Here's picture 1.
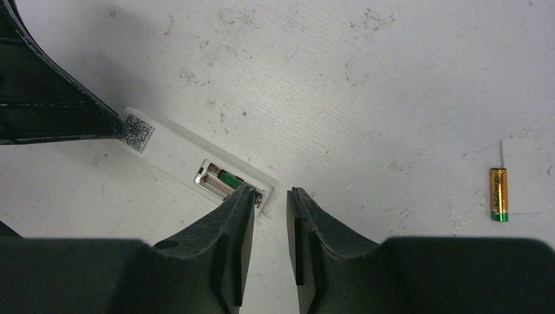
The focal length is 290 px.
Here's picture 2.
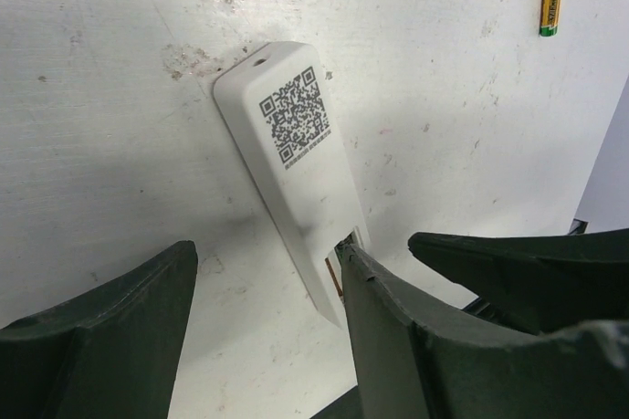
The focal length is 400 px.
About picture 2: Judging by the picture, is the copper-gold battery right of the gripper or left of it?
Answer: Right.
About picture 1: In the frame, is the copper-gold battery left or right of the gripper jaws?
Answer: Right.
